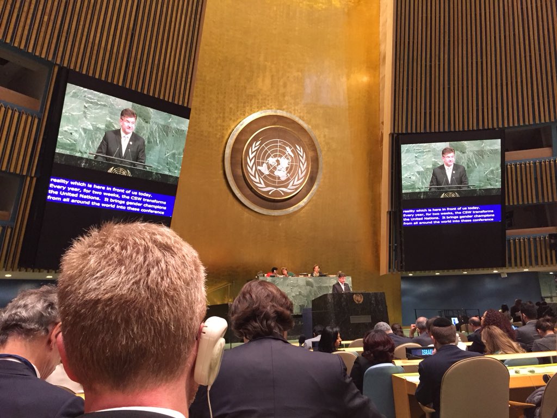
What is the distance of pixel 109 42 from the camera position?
29.7ft

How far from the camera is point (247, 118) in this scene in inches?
443

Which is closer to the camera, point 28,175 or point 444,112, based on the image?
point 28,175

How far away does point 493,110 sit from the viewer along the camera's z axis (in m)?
11.7

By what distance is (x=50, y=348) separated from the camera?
5.97 ft

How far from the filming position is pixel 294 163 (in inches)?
462

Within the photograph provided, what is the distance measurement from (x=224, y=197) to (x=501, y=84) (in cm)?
763

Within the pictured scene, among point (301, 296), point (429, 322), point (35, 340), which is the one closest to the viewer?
point (35, 340)

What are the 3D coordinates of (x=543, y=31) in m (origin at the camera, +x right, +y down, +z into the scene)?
(6.70, -4.47, 11.58)

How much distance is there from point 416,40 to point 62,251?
33.1 feet

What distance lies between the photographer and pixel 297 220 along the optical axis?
1174 cm

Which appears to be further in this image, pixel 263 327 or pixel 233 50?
pixel 233 50

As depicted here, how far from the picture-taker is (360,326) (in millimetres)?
7605

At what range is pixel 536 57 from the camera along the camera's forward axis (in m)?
11.6

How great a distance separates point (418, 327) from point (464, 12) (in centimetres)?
941

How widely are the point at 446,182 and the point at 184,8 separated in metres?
7.37

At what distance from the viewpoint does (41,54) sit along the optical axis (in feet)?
26.7

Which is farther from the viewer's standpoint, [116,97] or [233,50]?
[233,50]

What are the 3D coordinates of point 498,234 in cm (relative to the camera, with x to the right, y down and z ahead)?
(519, 60, 1080)

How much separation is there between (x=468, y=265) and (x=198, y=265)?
11.1 metres

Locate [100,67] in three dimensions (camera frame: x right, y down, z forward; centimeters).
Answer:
(-345, -274, 887)

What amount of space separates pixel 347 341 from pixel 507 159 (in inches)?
319

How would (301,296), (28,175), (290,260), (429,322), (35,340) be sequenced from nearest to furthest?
1. (35,340)
2. (429,322)
3. (28,175)
4. (301,296)
5. (290,260)
